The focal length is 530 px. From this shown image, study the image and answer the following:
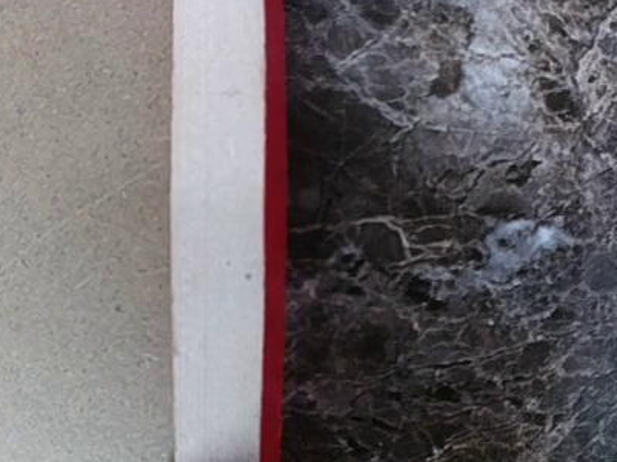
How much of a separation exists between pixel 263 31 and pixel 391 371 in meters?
0.065

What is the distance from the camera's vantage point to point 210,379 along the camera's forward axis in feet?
0.254

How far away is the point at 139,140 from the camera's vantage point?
0.093m

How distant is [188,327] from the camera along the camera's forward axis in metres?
0.077

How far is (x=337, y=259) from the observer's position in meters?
0.099

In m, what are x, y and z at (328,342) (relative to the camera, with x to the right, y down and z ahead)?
(0.004, 0.021, 0.100)

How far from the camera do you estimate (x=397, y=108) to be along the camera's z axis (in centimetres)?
9.7

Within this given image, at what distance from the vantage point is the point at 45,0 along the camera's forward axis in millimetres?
94

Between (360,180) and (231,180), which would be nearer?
(231,180)

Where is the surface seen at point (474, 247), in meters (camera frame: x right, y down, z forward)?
(0.031, 0.003, 0.096)

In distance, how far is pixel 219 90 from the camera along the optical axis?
7.8cm

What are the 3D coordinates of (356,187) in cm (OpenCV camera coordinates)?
(0.9, -0.8, 9.8)

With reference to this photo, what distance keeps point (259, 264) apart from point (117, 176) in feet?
0.117

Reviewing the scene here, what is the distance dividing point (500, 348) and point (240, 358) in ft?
0.166

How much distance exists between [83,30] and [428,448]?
0.355 feet

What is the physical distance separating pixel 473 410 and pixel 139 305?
68 millimetres

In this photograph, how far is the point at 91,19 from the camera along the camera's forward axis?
93mm

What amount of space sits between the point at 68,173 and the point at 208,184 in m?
0.036

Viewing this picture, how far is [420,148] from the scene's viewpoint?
97 millimetres
